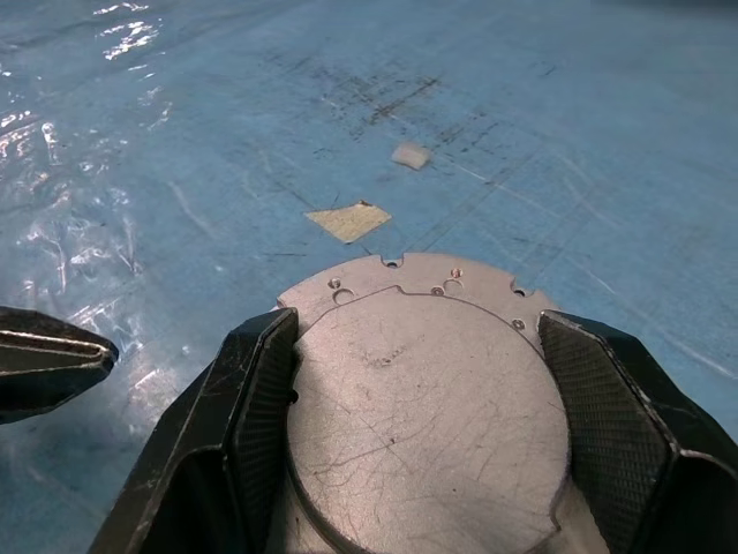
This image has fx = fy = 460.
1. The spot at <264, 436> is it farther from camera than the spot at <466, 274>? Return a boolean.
false
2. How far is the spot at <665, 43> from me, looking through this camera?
275mm
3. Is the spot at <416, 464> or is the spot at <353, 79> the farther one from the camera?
the spot at <353, 79>
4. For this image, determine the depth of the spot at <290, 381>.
94mm
